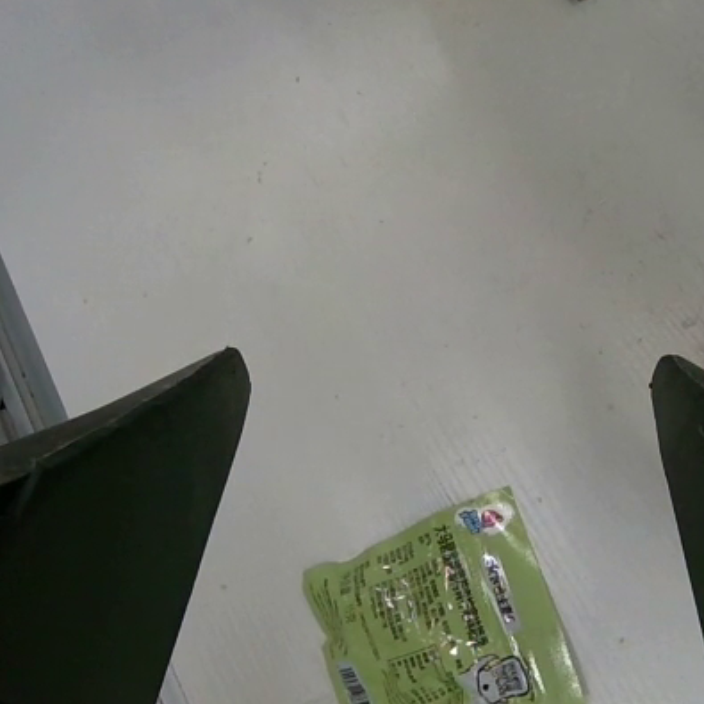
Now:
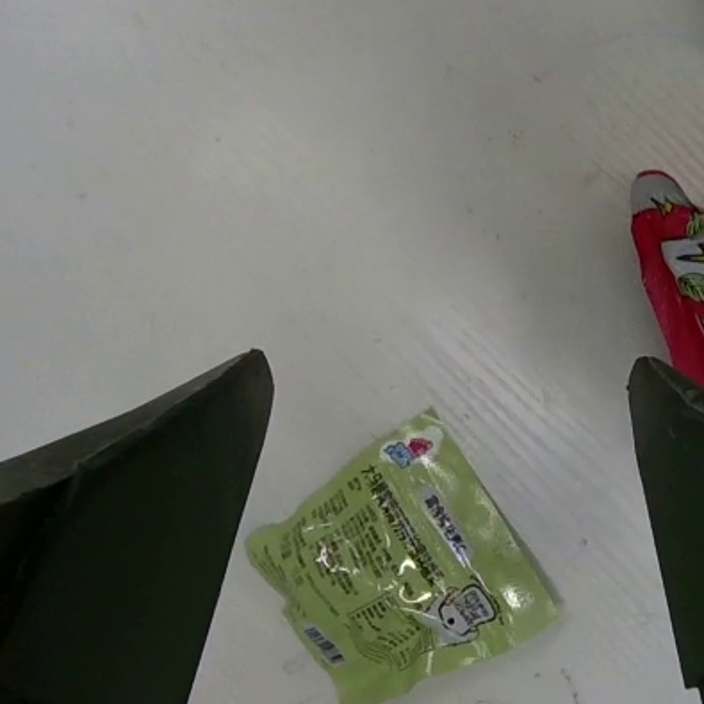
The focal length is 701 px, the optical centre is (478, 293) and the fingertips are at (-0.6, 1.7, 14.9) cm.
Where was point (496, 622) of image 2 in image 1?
[527, 698]
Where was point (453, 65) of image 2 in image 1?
[593, 210]
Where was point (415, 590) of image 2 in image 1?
[459, 649]
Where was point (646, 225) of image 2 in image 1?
out of view
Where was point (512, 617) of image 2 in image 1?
[543, 696]
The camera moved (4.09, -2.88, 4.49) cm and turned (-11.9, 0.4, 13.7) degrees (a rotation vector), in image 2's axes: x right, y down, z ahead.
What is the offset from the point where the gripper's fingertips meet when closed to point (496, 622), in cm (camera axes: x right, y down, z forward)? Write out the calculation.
Match in image 1: (527, 698)
Lens distortion: small
Without the rotation = (527, 698) rotated by (11.9, -0.4, -13.7) degrees = (588, 504)
Parallax in y = 504 - 622 = -118 px
Pixels from centre = 504 - 293 = 211 px
Depth = (focal length * move down - pixels from centre * move ahead) / parallax = (701 * (-2.88) - 211 * 4.49) / (-118) = (-2018.88 - 947.39) / (-118) = -2966.27 / (-118) = 25.1 cm
Right of the camera = (x - centre x) * depth / focal length = (496 - 478) * 25.1 / 701 = 0.6 cm
Down from the camera = (y - centre y) * depth / focal length = (622 - 293) * 25.1 / 701 = 11.8 cm
Offset = (right, down, depth) - fingertips = (0.6, 11.8, 25.1) - (-0.6, 1.7, 14.9) = (1.2, 10.1, 10.2) cm
Is that point where the fingertips would close? no
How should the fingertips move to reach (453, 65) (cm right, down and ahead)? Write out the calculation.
Match in image 1: (593, 210)
Lens distortion: small
Without the rotation = (593, 210) rotated by (11.9, -0.4, -13.7) degrees = (552, 32)
Parallax in x = 552 - 453 = 99 px
Pixels from centre = 552 - 478 = 74 px
Depth = (focal length * move right - pixels from centre * move ahead) / parallax = (701 * 4.09 - 74 * 4.49) / 99 = (2867.09 - 332.26) / 99 = 2534.83 / 99 = 25.6 cm
Right of the camera = (x - centre x) * depth / focal length = (453 - 478) * 25.6 / 701 = -0.9 cm
Down from the camera = (y - centre y) * depth / focal length = (65 - 293) * 25.6 / 701 = -8.3 cm
Offset = (right, down, depth) - fingertips = (-0.9, -8.3, 25.6) - (-0.6, 1.7, 14.9) = (-0.3, -10.0, 10.7) cm
Is that point where the fingertips would close? no
